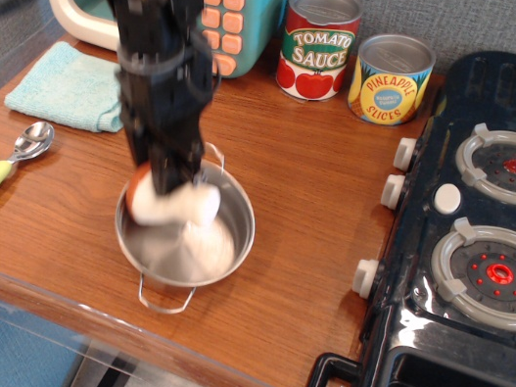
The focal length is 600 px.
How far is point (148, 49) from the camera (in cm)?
33.7
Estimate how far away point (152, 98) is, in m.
0.358
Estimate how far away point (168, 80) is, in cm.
35.6
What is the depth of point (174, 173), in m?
0.411
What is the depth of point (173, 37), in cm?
33.9
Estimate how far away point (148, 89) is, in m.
0.353
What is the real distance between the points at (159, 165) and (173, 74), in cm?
6.1
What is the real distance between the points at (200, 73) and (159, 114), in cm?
3.5
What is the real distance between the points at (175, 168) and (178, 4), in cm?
11.4
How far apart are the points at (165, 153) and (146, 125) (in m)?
0.036
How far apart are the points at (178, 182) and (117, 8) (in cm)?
13.5
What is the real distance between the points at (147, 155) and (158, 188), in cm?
3.3
